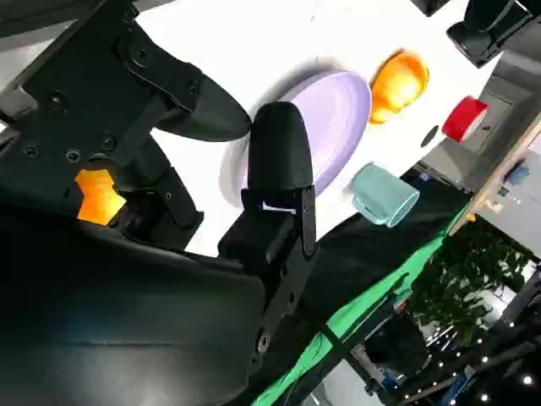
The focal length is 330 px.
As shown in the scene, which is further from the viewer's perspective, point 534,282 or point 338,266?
point 534,282

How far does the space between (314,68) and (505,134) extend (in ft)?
6.187

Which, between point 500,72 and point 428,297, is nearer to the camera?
point 500,72

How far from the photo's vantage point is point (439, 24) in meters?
0.423

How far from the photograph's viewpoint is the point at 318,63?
0.319m

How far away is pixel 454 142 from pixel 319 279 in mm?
1471

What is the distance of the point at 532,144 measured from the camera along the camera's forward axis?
170.4 cm

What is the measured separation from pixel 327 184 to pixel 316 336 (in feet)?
2.076

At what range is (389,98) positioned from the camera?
1.306 ft

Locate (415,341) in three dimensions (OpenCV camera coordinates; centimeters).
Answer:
(144.8, 135.4, 328.9)

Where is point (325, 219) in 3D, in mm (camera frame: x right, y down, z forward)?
(102, 25, 616)

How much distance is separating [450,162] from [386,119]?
1.852 metres

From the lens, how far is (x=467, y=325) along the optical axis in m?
3.947

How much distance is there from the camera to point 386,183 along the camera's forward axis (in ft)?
1.799

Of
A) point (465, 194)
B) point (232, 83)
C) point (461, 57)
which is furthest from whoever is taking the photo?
point (465, 194)

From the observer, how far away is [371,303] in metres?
1.085

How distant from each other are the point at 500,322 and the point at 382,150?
5.167 m

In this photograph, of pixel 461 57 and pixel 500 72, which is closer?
pixel 461 57

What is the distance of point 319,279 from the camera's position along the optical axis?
3.267ft

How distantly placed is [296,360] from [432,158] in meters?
1.650

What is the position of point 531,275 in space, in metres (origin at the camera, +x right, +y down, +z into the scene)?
(3.107, 0.825, 3.906)

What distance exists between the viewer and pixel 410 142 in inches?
25.62

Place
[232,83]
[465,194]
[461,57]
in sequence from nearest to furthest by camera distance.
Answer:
1. [232,83]
2. [461,57]
3. [465,194]
